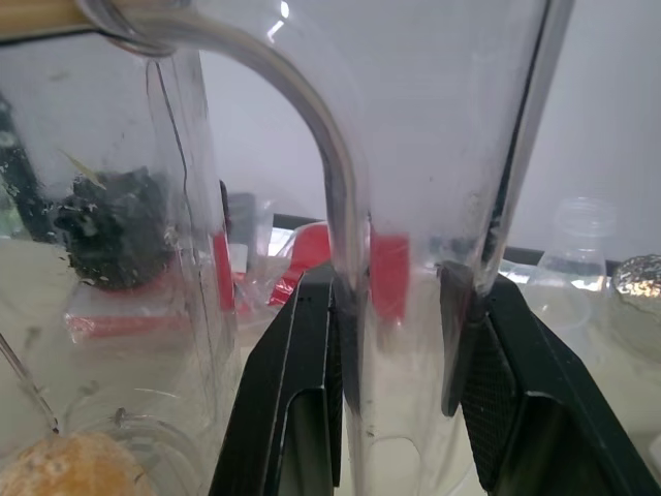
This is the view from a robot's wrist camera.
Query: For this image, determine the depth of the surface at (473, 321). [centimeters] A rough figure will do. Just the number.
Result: 7
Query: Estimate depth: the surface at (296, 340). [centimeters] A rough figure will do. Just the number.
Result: 6
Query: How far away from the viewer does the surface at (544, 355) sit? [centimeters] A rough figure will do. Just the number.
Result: 6
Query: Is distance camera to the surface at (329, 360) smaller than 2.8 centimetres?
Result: no
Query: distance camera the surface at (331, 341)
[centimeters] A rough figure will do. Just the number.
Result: 7
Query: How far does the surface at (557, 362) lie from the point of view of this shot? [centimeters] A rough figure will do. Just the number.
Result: 6
